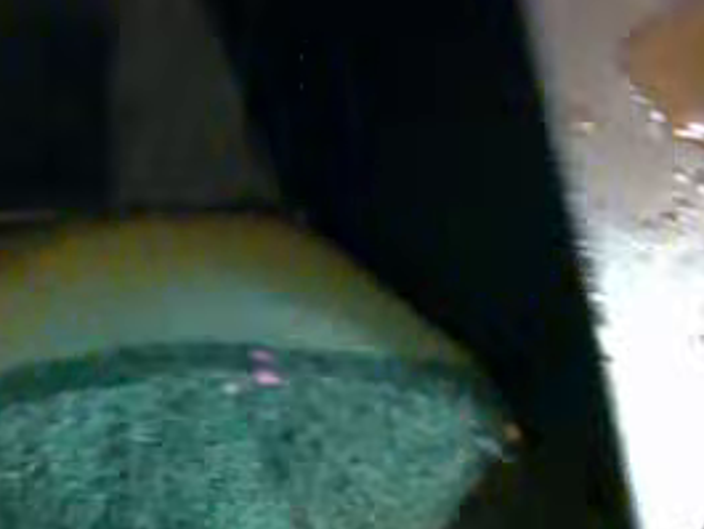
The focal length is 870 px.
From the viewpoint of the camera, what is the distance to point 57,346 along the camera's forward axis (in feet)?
0.238

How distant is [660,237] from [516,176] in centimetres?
2.8

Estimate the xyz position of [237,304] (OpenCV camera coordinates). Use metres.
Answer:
(-0.011, 0.004, 0.079)

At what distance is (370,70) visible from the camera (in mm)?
97

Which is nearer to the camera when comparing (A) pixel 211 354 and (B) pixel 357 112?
(A) pixel 211 354

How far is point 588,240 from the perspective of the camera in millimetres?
119

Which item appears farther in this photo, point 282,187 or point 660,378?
point 660,378

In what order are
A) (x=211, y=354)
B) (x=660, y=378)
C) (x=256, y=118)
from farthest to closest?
1. (x=660, y=378)
2. (x=256, y=118)
3. (x=211, y=354)

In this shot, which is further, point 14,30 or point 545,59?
point 545,59

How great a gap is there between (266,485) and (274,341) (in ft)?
0.045

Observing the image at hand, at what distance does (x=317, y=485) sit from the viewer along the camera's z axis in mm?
80

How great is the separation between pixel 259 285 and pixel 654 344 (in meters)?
0.069

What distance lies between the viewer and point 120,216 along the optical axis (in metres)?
0.089

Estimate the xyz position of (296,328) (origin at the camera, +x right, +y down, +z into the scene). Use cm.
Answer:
(-0.5, 0.6, 7.8)

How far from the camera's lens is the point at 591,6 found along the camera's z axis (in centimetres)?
11.3

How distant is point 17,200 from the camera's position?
0.284 ft

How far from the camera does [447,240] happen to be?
0.104 m

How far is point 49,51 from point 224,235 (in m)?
0.026

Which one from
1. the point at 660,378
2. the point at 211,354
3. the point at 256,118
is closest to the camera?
the point at 211,354

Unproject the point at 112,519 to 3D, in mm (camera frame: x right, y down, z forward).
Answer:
(-22, 24, 76)

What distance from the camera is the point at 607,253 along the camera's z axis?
12.1cm

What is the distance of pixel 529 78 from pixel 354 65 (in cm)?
2.2
